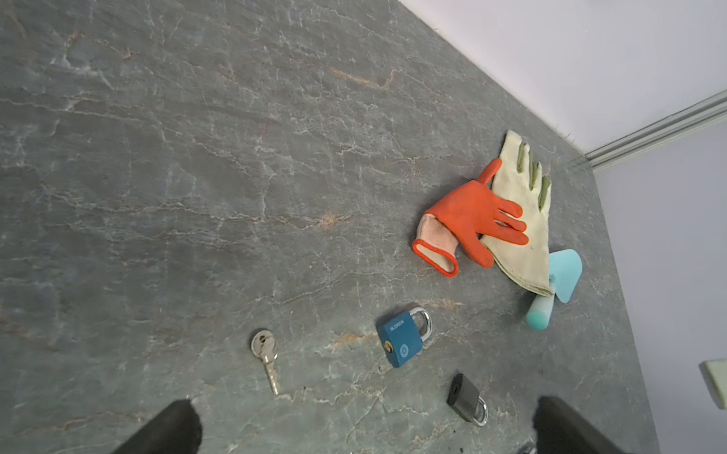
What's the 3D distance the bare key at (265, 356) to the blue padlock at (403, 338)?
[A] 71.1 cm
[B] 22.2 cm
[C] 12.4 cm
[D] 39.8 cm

[C]

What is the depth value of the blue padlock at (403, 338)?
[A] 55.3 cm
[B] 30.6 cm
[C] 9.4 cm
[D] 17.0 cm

[B]

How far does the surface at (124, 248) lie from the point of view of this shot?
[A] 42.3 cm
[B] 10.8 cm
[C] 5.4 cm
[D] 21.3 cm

[D]

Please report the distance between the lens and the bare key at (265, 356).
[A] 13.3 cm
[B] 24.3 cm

[B]

